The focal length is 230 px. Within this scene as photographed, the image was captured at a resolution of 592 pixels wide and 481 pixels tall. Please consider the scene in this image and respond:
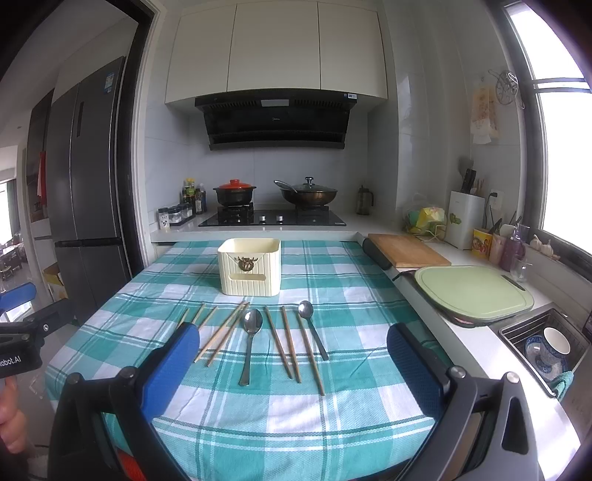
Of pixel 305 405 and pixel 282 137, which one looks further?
pixel 282 137

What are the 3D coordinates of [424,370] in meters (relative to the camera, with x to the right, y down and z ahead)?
(0.052, 0.045, 0.070)

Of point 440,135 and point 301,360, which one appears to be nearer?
point 301,360

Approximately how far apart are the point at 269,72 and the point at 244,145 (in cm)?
52.9

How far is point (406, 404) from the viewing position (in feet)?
0.890

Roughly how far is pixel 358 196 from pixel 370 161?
267 millimetres

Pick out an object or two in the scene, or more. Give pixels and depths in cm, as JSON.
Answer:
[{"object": "red-lid pot", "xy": [234, 192], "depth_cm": 119.4}, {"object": "checked cloth", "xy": [333, 418], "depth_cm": 26.8}, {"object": "wok", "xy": [309, 194], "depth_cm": 114.7}]

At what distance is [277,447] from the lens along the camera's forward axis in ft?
0.729

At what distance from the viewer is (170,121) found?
105.5 centimetres

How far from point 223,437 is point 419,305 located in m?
0.492

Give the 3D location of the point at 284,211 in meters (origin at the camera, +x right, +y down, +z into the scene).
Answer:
(-0.049, -0.285, 1.438)

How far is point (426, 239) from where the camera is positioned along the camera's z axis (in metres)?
0.892

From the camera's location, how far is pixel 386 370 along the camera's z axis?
1.153 ft

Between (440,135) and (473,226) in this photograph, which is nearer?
(473,226)

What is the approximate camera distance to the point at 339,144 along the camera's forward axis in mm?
1331

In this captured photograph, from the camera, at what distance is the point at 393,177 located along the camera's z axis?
42.25 inches

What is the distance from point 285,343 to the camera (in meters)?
0.436

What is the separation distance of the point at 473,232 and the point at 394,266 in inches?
21.25
